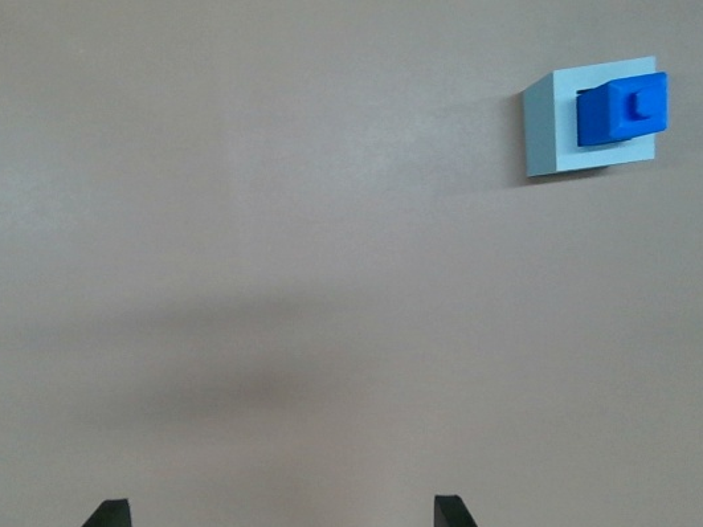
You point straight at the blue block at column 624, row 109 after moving 10.4 inches to the right and 7.6 inches up.
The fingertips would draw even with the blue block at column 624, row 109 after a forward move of 11.7 inches.
